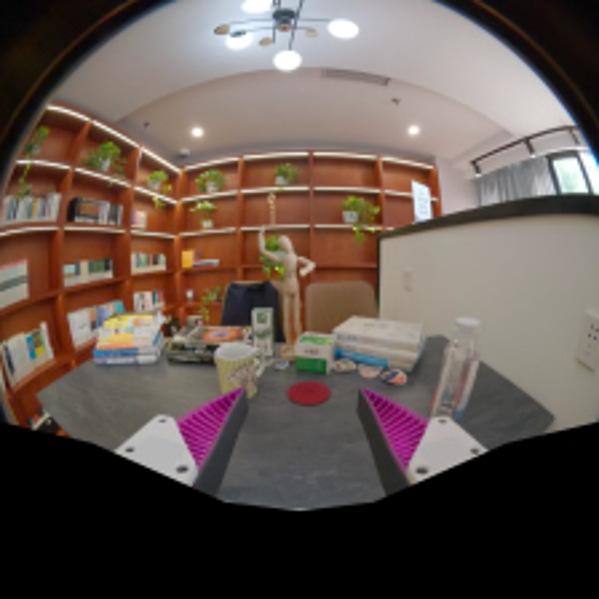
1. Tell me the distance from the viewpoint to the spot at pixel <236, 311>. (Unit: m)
Approximately 1.213 metres
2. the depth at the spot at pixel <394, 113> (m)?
Approximately 1.537 metres
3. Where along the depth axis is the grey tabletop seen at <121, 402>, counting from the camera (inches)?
Approximately 13.3 inches
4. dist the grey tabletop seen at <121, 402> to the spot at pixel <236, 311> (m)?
Approximately 0.889 metres
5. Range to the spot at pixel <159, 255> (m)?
Approximately 2.252 metres
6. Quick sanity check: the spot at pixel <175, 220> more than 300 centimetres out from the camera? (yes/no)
No
